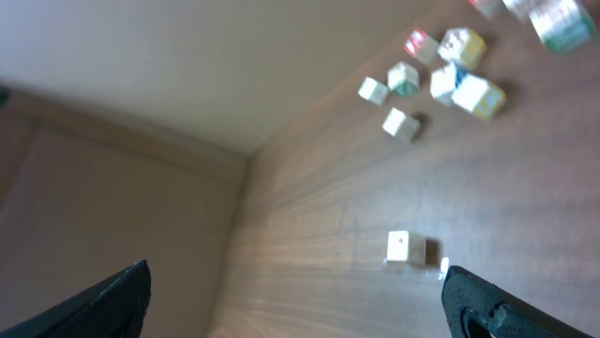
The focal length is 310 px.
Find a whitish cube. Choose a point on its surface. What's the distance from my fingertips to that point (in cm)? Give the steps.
Where the fingertips would meet: at (296, 280), depth ≈ 9.5 cm
Whitish cube: at (373, 92), depth ≈ 48.1 cm
Forward = object depth - fingertip depth = 48.1 - 9.5 = 38.6 cm
Right of the fingertips ≈ 12.2 cm
Down from the fingertips ≈ -15.5 cm
Total distance = √(forward² + right² + down²) = √(38.6² + 12.2² + (-15.5)²) = 43.3 cm
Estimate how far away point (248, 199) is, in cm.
95.1
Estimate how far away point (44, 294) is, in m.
0.776
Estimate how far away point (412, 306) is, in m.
0.328
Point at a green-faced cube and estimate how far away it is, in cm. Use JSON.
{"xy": [561, 20], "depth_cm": 25.6}
